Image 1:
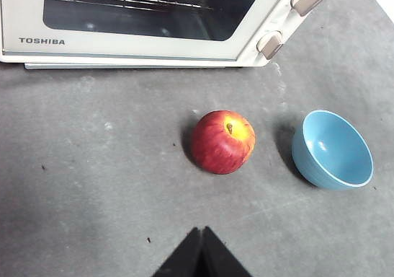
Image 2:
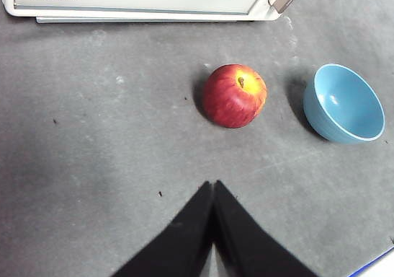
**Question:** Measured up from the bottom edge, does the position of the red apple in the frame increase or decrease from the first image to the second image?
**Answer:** increase

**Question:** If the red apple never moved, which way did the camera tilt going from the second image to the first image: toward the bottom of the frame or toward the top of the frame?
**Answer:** toward the top of the frame

